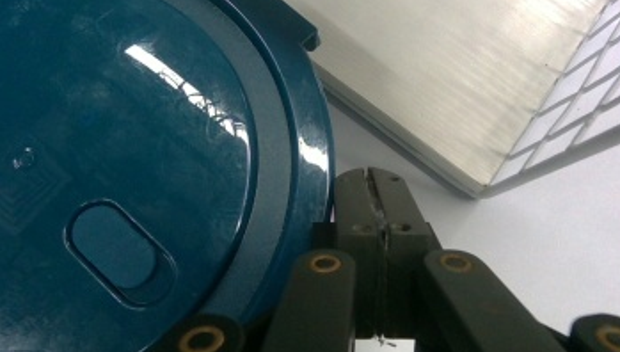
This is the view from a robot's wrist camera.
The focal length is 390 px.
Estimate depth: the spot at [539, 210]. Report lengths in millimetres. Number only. 167
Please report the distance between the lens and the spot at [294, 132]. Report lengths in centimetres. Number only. 12.3
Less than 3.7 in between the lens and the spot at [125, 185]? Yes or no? no
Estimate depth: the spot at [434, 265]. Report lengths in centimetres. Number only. 6.9
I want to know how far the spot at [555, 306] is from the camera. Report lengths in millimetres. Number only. 157
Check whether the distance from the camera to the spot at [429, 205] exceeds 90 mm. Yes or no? yes
